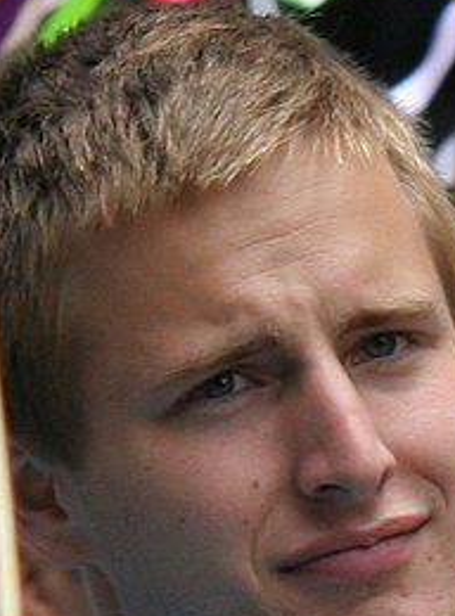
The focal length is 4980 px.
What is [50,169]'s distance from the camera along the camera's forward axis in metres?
3.88

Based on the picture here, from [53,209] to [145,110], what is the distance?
0.13 metres

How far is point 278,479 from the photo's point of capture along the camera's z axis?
3708 mm

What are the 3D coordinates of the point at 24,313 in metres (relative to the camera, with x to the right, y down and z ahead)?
(-0.16, 0.00, 3.90)

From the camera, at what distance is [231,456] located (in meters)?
3.71

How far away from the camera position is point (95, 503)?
384cm

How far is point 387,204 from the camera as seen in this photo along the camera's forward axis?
3.97 meters

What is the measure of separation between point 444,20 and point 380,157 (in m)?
2.55

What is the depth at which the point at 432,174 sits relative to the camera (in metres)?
4.22

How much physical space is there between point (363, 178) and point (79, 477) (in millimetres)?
336

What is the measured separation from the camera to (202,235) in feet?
12.4

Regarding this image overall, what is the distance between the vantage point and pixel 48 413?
12.9ft

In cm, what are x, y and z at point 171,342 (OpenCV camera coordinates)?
(-4, 3, 373)

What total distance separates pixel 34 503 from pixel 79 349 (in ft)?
0.76

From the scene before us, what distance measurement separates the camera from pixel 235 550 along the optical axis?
369 centimetres

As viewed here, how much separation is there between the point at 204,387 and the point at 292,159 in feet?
0.78

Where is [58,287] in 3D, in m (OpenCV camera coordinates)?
(-0.13, -0.02, 3.85)

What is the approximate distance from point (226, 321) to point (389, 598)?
9.5 inches
